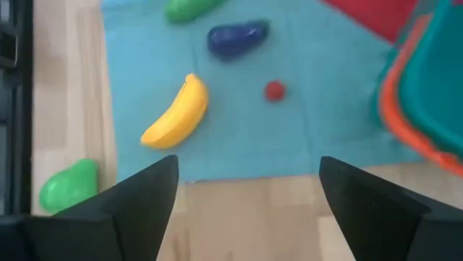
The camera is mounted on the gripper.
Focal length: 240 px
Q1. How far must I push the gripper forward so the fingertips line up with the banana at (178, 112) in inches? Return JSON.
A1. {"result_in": 5.4}

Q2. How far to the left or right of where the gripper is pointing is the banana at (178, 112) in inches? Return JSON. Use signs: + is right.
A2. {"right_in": -2.6}

